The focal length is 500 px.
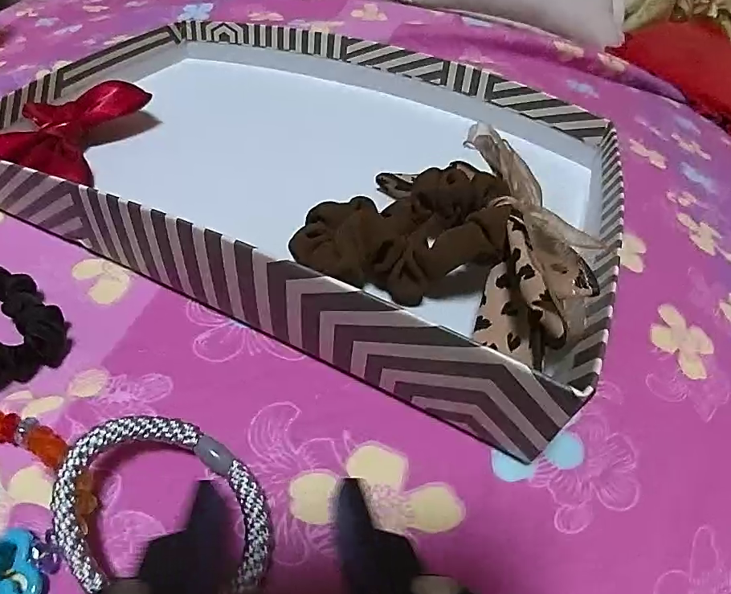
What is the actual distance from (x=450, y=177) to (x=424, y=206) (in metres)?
0.02

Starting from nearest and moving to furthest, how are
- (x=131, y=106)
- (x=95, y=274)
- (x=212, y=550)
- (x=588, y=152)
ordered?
(x=212, y=550) < (x=95, y=274) < (x=131, y=106) < (x=588, y=152)

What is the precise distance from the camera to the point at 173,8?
54.3 centimetres

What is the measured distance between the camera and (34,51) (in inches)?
17.02

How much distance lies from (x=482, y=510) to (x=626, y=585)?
0.175ft

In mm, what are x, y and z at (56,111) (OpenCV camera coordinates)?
(-172, -118, 236)

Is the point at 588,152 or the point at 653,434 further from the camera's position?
the point at 588,152

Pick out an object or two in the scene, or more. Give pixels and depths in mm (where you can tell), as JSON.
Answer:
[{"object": "striped box", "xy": [182, 259], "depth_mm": 152}, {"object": "red bow", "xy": [70, 130], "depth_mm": 227}, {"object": "grey-white woven bracelet", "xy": [166, 508]}]

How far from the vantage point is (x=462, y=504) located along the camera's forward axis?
0.13 m

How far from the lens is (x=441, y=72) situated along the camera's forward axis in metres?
0.29

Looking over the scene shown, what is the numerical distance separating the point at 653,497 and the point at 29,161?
1.004 feet

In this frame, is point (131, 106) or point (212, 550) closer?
point (212, 550)

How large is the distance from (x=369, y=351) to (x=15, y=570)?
0.12m

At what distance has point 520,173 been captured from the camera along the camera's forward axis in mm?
191

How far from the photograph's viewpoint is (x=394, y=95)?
31.7cm

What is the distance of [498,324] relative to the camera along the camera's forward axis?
15.5 centimetres

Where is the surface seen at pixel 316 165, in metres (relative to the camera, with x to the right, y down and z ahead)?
(-0.023, -0.066, 0.241)

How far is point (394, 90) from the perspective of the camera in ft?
1.03
